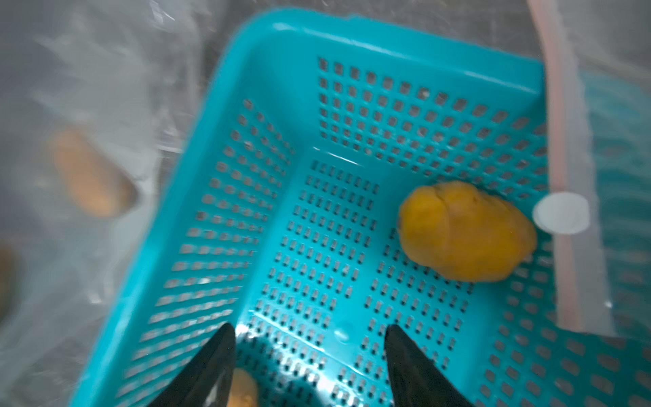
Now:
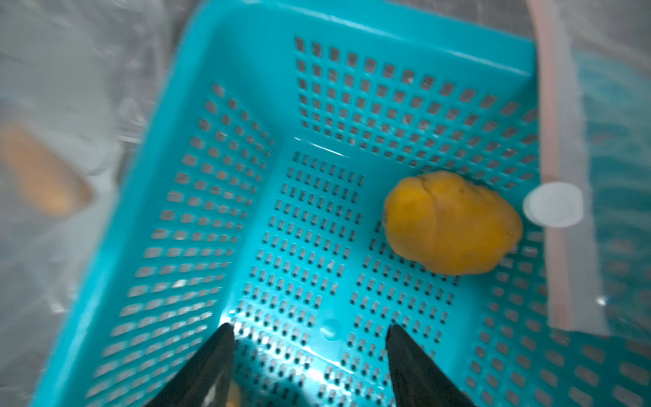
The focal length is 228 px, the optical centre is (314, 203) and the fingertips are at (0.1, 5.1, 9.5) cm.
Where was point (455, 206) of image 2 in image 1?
[468, 214]
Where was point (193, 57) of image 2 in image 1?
[230, 78]
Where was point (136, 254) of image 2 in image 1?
[174, 250]
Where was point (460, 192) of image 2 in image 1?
[473, 202]
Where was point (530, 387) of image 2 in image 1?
[545, 395]
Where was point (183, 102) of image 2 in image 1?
[221, 116]
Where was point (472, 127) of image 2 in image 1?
[485, 139]
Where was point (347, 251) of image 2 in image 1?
[361, 256]
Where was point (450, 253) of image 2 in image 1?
[464, 260]
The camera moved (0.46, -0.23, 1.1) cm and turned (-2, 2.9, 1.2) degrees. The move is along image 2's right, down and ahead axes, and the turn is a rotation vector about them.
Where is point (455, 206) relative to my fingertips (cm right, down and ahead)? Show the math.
Same point in image 1: (468, 214)
Lens distortion: small
Without the rotation = (468, 214) rotated by (2, -2.9, -1.2) degrees = (452, 203)
Parallax in x = 452 − 455 = -3 px, too small to triangulate
Depth by eye ≈ 13.9 cm
Right of the camera = (x − centre x) × depth ÷ focal length = (455 − 314) × 13.9 ÷ 228 = 8.6 cm
Down from the camera = (y − centre y) × depth ÷ focal length = (206 − 203) × 13.9 ÷ 228 = 0.2 cm
From the fingertips = (right, down, depth) − fingertips = (8.6, 0.2, 13.9) − (0.1, 5.1, 9.5) = (8.5, -4.9, 4.4) cm
Between the fingers? no
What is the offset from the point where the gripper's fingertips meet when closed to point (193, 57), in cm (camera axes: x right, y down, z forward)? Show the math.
Same point in image 1: (230, 78)
Lens distortion: small
Without the rotation = (230, 78) rotated by (2, -2.9, -1.2) degrees = (212, 67)
Parallax in x = 212 − 193 = 19 px
Pixels from centre = 212 − 314 = -102 px
Depth = (focal length × move right − pixels from centre × move ahead) ÷ parallax = (228 × 0.46 − (-102) × 1.1) ÷ 19 = (104.88 − (-112.2)) ÷ 19 = 217.08 ÷ 19 = 11.4 cm
Right of the camera ≈ -6.0 cm
Down from the camera ≈ -6.8 cm
From the fingertips = (right, down, depth) − fingertips = (-6.0, -6.8, 11.4) − (0.1, 5.1, 9.5) = (-6.1, -11.9, 1.9) cm
Between the fingers? no
